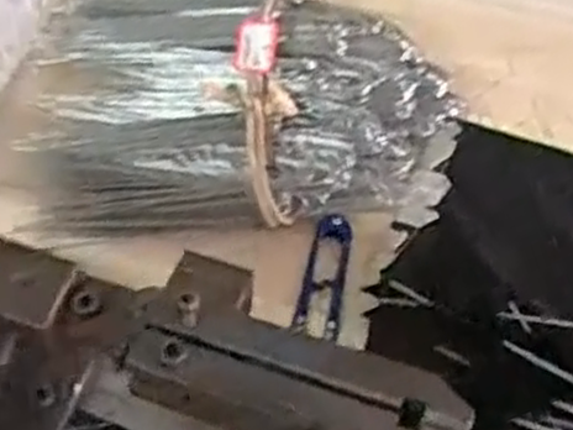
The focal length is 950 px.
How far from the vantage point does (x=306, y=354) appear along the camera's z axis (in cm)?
33.1

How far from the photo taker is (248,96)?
1.787ft

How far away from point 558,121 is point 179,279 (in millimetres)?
357

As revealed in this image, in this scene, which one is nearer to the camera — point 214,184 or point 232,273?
point 232,273

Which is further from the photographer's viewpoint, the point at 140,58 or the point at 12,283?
the point at 140,58

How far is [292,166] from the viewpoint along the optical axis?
547 millimetres

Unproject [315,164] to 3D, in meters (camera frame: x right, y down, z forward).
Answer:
(0.016, -0.028, 0.545)

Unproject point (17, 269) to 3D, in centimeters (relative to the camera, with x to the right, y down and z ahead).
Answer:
(-9.8, 2.0, 33.9)

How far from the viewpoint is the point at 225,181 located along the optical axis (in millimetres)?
544

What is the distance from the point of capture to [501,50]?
64.4 cm

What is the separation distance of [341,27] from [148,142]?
14.3 centimetres

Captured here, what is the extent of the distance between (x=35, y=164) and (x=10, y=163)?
0.058ft

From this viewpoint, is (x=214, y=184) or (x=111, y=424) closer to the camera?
(x=111, y=424)

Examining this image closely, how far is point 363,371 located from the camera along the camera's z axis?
1.083ft

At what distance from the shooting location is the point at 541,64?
641 millimetres

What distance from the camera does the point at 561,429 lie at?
1.571 ft

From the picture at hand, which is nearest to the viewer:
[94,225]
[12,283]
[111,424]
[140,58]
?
[12,283]

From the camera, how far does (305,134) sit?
554 millimetres

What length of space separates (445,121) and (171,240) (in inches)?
7.35

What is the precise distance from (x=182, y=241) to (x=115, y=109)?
0.096 metres

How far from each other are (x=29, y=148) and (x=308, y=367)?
0.307 m

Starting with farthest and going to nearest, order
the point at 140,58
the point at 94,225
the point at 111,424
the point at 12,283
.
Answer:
the point at 140,58
the point at 94,225
the point at 111,424
the point at 12,283

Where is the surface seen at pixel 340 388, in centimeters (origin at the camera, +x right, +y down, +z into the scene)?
(1.8, 5.8, 32.2)
